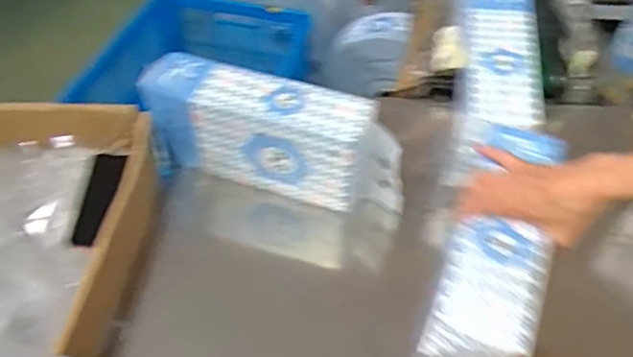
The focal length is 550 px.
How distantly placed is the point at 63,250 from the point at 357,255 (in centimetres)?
46.1

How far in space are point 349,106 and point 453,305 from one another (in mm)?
332

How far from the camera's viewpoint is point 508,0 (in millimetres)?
922

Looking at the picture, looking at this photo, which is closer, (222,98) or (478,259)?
(478,259)

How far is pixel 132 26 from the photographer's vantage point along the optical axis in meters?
1.732

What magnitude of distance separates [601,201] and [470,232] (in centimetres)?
14.2

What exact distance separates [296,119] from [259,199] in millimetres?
186

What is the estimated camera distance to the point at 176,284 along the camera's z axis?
0.740m

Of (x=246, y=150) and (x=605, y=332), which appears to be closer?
(x=246, y=150)

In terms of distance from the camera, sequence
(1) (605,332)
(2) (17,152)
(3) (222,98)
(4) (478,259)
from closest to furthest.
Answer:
(4) (478,259) → (3) (222,98) → (2) (17,152) → (1) (605,332)

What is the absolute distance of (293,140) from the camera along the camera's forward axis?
76.2 cm

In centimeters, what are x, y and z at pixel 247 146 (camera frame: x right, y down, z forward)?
(-10.1, -4.7, 80.4)

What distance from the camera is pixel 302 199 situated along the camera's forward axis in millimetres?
855

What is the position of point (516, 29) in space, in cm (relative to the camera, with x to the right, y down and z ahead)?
(32.4, -24.2, 88.6)

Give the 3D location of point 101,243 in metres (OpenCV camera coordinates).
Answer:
(-0.281, 0.085, 0.715)

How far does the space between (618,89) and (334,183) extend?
1897 mm

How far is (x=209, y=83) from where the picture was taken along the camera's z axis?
802mm

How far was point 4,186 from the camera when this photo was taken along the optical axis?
0.818m

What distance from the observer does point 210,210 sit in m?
0.907

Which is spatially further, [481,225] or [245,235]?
[245,235]

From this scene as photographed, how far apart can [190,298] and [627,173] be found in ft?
1.805

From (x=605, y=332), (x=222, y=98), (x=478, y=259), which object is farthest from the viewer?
(x=605, y=332)

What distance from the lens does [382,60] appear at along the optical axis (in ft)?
6.036
